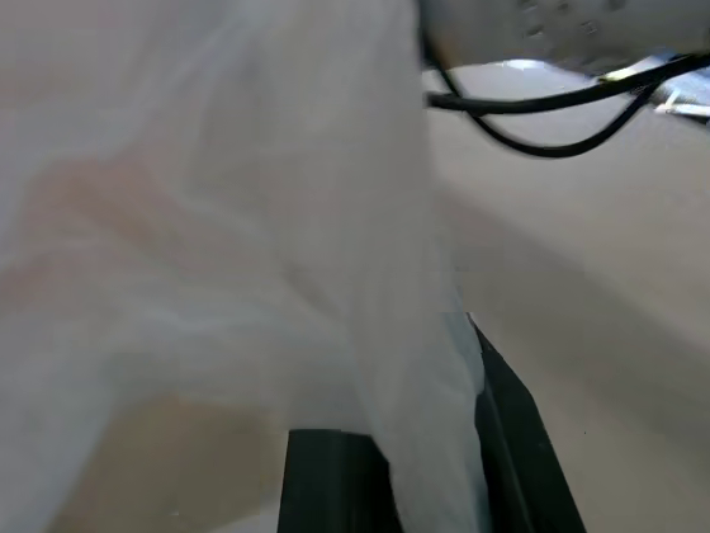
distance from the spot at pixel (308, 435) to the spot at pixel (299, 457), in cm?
0.3 cm
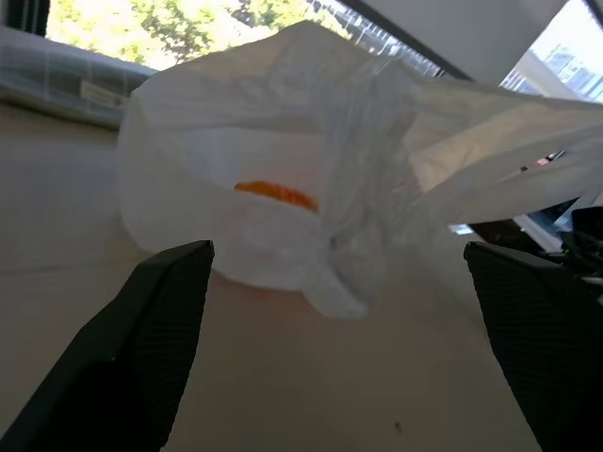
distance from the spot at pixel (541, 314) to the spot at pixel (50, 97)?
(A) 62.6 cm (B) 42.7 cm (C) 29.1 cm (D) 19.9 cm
(B)
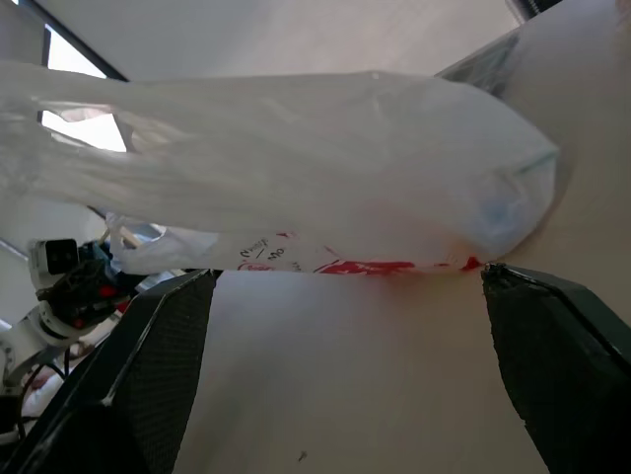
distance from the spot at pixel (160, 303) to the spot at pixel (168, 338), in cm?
0.7 cm
